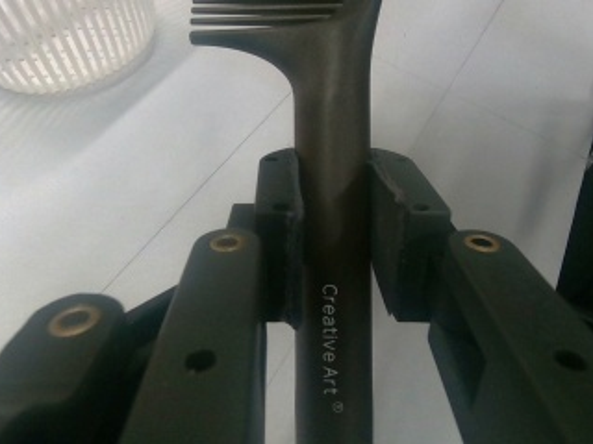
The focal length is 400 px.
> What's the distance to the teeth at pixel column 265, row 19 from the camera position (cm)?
Depth: 9.3 cm.
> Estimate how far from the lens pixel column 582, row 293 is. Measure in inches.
Estimated at 9.0 in.
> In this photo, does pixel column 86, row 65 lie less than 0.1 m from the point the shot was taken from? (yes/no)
No.
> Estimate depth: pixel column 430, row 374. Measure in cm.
Pixel column 430, row 374 sits about 19.1 cm away.
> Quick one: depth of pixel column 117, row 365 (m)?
0.061 m or so.
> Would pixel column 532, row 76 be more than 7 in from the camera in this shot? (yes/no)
Yes.
